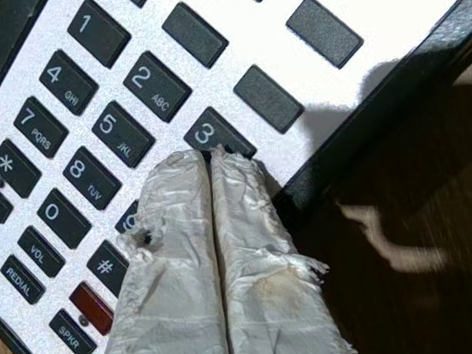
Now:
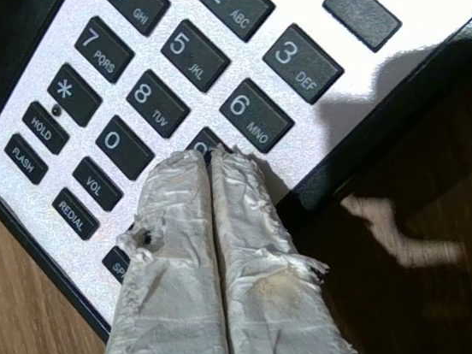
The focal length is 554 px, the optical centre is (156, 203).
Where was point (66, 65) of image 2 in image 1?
[6, 141]
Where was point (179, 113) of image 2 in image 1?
[111, 187]
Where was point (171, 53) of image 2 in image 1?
[100, 132]
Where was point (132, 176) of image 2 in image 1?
[73, 244]
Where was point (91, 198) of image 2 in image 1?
[36, 265]
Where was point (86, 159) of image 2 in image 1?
[30, 228]
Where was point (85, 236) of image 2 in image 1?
[32, 300]
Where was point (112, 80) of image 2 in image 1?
[49, 156]
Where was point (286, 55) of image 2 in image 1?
[204, 134]
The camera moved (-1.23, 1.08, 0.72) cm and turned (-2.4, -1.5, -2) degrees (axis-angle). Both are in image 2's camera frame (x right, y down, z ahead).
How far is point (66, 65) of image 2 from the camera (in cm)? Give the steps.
Same point in image 1: (6, 141)
Lens distortion: small
Without the rotation = (6, 141) rotated by (2.4, 1.5, 2) degrees = (23, 113)
Disparity in y = 113 - 65 = 48 px
Pixels from centre = 113 - 203 = -90 px
Depth = (focal length * move down - pixels from centre * move ahead) / disparity = (554 * 1.08 - (-90) * 0.72) / 48 = (598.32 - (-64.8)) / 48 = 663.12 / 48 = 13.8 cm
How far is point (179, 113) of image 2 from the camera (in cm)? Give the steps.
Same point in image 1: (111, 187)
Lens distortion: small
Without the rotation = (111, 187) rotated by (2.4, 1.5, 2) degrees = (126, 162)
Disparity in x = 126 - 179 = -53 px
Pixels from centre = 126 - 156 = -30 px
Depth = (focal length * move right - pixels from centre * move ahead) / disparity = (554 * (-1.23) - (-30) * 0.72) / (-53) = (-681.42 - (-21.6)) / (-53) = -659.82 / (-53) = 12.4 cm
